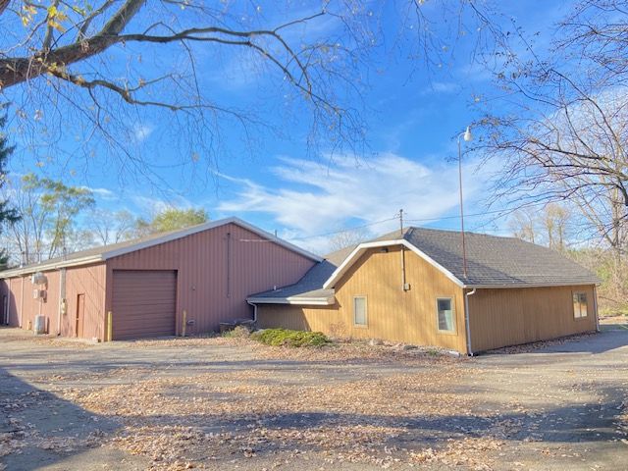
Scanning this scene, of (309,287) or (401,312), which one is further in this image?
(309,287)

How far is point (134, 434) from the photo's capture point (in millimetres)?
5961

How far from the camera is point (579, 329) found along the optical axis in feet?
62.2

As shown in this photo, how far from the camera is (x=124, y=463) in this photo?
495 cm

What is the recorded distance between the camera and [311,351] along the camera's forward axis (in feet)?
47.4

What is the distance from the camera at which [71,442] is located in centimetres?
568

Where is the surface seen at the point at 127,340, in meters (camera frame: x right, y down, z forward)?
(-7.17, 4.04, 18.11)

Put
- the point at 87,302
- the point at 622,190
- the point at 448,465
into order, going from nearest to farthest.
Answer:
the point at 448,465
the point at 622,190
the point at 87,302

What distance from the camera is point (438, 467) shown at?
189 inches

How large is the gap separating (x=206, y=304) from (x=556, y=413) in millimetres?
16056

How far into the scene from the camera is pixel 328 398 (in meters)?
8.12

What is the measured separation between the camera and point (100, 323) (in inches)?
719

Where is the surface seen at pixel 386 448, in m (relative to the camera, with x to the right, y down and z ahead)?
(0.82, 2.42, 5.36)

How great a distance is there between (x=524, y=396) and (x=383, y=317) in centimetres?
838

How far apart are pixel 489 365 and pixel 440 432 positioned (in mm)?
6666

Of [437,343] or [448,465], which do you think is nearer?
[448,465]

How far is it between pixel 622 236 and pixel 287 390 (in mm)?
6059

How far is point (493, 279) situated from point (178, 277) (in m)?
12.5

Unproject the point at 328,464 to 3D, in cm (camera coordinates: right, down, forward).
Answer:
(15, 239, 492)

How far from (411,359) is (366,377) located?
121 inches

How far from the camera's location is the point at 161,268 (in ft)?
64.1

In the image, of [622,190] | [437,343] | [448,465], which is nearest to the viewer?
[448,465]

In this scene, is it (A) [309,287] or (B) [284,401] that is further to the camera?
(A) [309,287]
